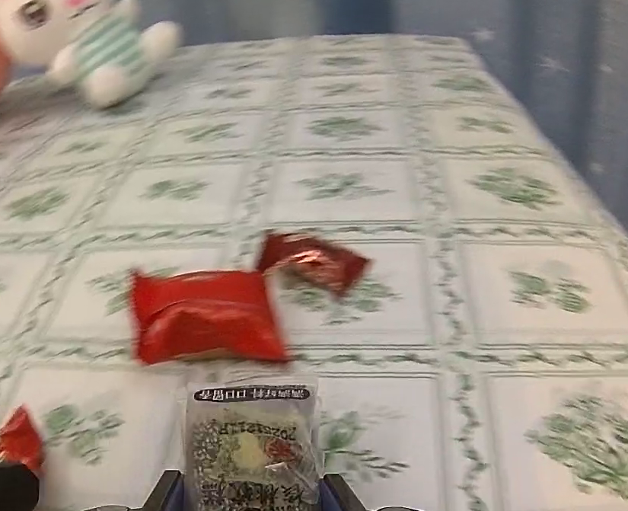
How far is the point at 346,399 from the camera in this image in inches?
8.25

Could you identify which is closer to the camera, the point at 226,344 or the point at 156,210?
the point at 226,344

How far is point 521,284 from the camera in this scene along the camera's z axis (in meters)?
0.257

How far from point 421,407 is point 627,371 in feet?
0.306

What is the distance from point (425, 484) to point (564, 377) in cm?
7.8

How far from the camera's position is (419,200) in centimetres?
31.5

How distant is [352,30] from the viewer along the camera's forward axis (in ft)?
2.214

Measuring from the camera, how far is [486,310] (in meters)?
0.245

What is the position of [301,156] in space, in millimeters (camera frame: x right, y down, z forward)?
(-7, -64, 366)

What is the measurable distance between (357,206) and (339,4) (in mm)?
444

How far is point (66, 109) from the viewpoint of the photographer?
0.513 meters

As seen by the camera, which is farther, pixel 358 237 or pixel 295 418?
pixel 358 237

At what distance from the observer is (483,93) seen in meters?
0.442

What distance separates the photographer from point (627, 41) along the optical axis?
1.914ft

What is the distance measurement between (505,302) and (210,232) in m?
0.156

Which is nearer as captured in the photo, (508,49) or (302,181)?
(302,181)

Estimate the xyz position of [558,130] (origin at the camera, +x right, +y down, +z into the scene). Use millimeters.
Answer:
(326, -175, 702)

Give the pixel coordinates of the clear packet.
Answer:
(253, 493)
